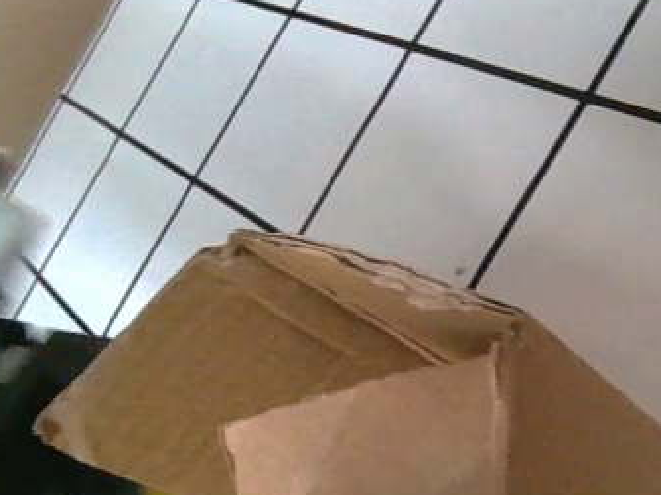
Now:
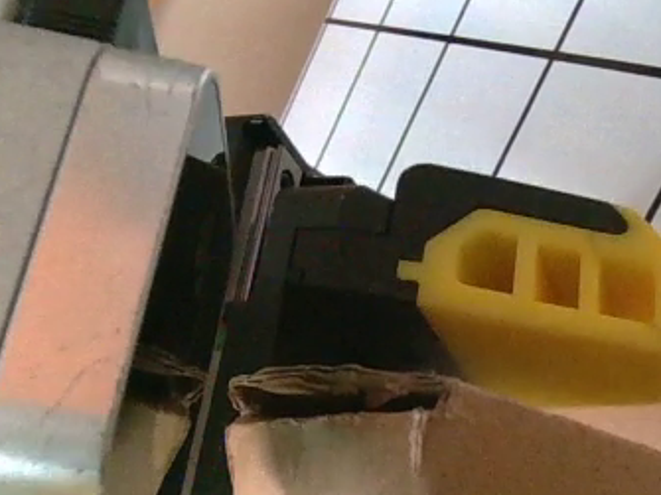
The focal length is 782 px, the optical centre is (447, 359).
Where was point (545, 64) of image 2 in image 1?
[402, 54]
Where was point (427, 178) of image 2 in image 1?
moved
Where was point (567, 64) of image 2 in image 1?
[426, 57]
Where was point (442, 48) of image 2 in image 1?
[283, 21]
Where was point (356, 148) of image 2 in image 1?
[175, 115]
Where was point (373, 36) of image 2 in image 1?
out of view
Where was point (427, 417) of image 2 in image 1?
moved
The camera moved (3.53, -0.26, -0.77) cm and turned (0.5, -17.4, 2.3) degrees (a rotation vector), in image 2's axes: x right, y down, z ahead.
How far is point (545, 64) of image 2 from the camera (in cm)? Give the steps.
Same point in image 1: (402, 54)
Lens distortion: small
Without the rotation = (402, 54) rotated by (-0.5, 17.4, -2.3) degrees = (631, 51)
Parallax in x = 631 − 545 = 86 px
Pixels from centre = 631 − 447 = 184 px
Depth = (focal length × move right − pixels from centre × move ahead) ÷ parallax = (782 × 3.53 − 184 × (-0.77)) ÷ 86 = (2760.46 − (-141.68)) ÷ 86 = 2902.14 ÷ 86 = 33.7 cm
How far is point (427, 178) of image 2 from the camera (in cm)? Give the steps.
Same point in image 1: it moved, so can't triangulate
Depth ≈ 13.0 cm
